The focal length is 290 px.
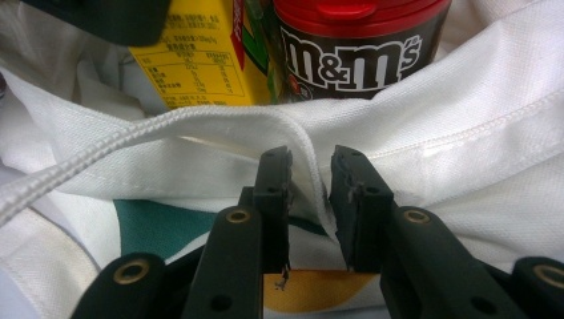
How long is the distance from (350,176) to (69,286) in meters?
0.118

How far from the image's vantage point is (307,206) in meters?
0.096

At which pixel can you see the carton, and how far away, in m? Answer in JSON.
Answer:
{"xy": [193, 65], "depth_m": 0.105}

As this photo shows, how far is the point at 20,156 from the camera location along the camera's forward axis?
0.140m

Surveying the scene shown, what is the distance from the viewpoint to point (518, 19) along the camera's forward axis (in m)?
0.097

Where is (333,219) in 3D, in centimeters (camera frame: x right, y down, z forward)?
(1.7, 2.0, 9.3)

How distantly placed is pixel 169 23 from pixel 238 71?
1.04 inches

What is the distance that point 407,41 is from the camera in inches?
3.72

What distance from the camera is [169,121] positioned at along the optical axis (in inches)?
2.92

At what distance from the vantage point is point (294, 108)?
0.102 metres

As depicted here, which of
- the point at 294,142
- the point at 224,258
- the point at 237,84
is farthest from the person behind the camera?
the point at 237,84

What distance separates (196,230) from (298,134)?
2.25 inches

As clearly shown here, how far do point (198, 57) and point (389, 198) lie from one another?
7.8cm

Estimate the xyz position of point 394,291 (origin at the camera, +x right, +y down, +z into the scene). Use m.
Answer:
(0.025, 0.030, 0.064)

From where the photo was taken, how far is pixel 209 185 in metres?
0.109

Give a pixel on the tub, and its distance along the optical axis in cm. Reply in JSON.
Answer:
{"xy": [353, 53], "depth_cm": 9.7}

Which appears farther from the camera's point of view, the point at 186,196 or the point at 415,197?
the point at 186,196

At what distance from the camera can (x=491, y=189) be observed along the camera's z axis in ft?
0.321
